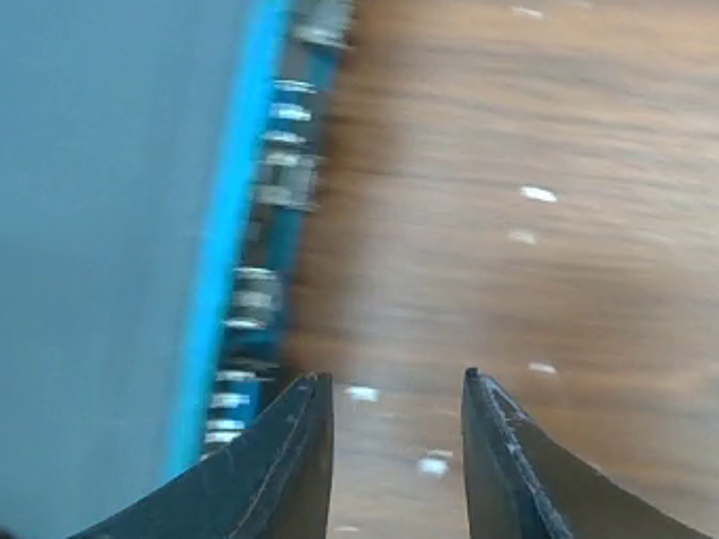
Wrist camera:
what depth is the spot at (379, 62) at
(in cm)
about 21.1 cm
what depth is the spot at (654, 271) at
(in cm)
about 19.3 cm
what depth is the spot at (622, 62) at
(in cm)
about 19.4 cm
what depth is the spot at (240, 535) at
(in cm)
about 7.7 cm
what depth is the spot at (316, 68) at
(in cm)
about 20.2 cm
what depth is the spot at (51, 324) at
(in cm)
about 19.2 cm
